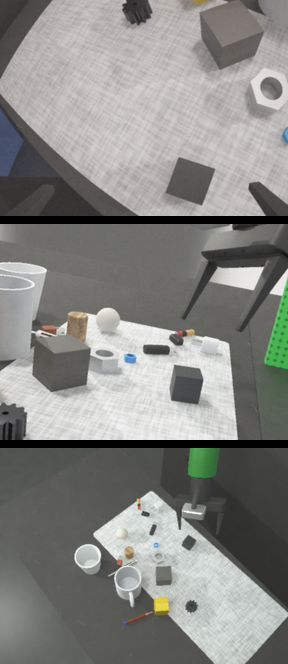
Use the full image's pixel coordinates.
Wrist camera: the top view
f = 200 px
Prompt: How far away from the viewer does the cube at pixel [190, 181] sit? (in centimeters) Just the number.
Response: 15.5

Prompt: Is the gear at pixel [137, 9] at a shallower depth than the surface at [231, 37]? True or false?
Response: false

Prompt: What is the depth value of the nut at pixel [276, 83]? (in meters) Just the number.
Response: 0.172

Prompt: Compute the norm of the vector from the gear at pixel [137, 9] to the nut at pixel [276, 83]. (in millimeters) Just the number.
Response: 182

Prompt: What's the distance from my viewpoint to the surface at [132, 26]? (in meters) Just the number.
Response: 0.256

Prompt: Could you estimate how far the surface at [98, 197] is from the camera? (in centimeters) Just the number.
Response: 20.8

